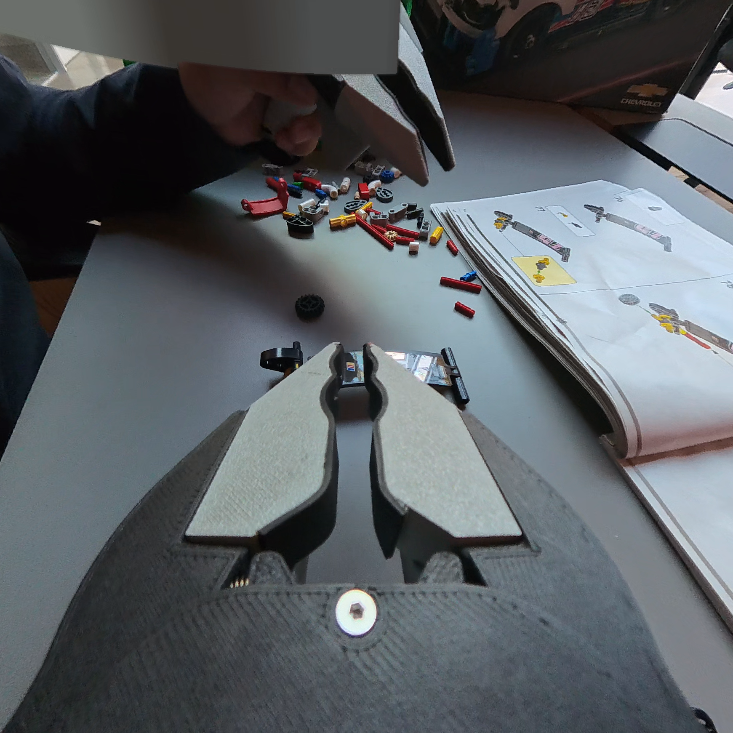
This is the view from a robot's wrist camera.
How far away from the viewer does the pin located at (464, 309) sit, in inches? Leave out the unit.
9.8
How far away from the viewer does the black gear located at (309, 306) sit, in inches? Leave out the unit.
9.6
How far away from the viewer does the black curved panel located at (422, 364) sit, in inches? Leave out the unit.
8.0
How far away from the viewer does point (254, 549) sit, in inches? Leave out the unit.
2.4
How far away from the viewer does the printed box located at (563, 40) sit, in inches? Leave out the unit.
18.1
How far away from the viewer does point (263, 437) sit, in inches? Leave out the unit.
3.3
